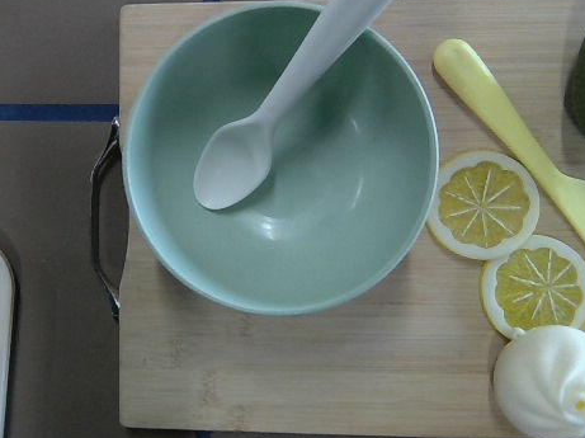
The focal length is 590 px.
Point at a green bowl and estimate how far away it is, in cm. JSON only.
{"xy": [336, 213], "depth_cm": 29.1}
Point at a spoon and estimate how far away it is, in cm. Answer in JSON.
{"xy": [235, 163], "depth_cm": 29.3}
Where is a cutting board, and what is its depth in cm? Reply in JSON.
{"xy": [395, 362], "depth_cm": 32.3}
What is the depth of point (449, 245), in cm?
31.9
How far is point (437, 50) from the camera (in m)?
0.32
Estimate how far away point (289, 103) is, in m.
0.27
